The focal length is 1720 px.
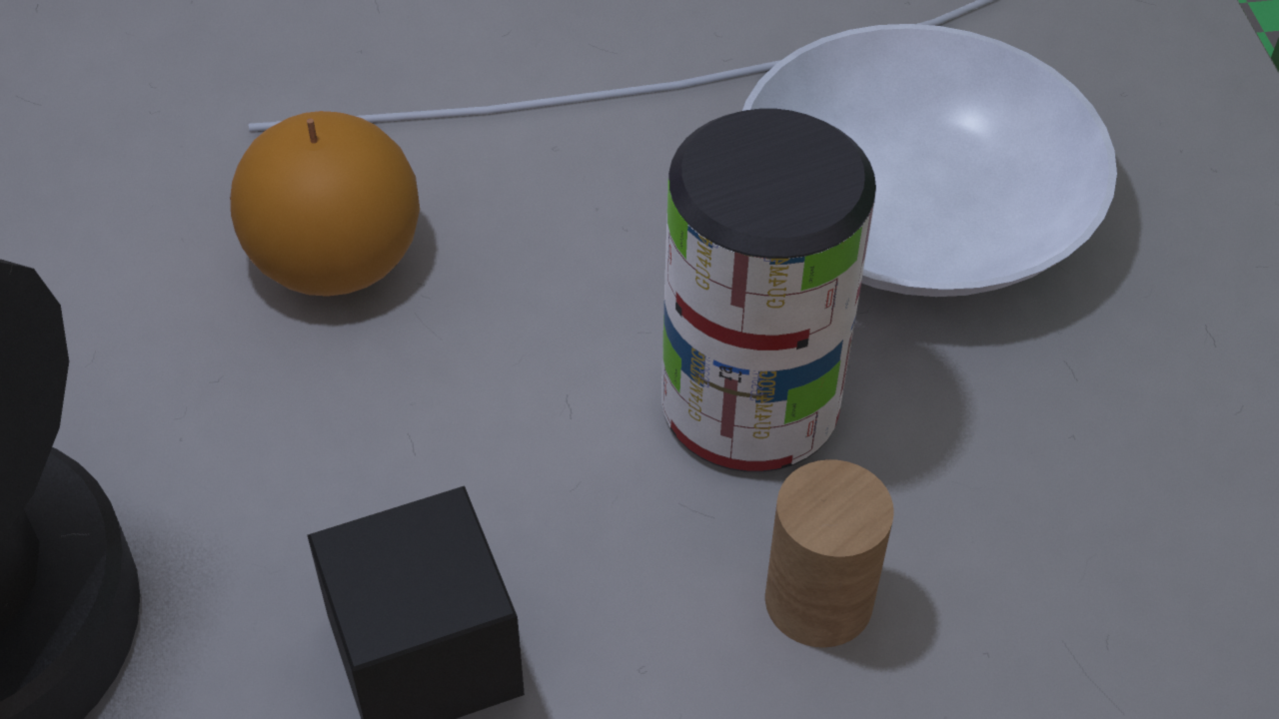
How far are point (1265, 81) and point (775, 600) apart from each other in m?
0.36

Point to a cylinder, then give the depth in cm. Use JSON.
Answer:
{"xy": [827, 552], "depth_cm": 53.2}

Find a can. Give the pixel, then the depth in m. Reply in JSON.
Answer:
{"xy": [761, 285], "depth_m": 0.537}

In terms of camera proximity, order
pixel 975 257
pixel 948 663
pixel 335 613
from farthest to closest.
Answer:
pixel 975 257 → pixel 948 663 → pixel 335 613

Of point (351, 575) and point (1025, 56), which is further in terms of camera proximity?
point (1025, 56)

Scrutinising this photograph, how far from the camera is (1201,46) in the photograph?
2.522 feet

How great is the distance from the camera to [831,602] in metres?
0.55

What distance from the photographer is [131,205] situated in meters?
0.70

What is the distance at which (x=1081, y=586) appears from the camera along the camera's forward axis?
23.26 inches

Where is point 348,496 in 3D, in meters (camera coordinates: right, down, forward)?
(-0.103, 0.049, 0.611)

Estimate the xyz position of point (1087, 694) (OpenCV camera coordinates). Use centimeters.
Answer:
(14.7, 11.0, 56.5)

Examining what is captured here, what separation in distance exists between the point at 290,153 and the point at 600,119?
15.6 cm

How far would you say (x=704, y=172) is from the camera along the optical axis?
543 millimetres

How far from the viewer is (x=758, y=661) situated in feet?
1.87

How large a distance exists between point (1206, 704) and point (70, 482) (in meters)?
0.38

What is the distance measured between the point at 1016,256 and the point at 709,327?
17.1cm

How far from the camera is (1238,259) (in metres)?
0.69

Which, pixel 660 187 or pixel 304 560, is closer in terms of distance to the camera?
pixel 304 560

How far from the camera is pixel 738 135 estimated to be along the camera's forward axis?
1.817 feet
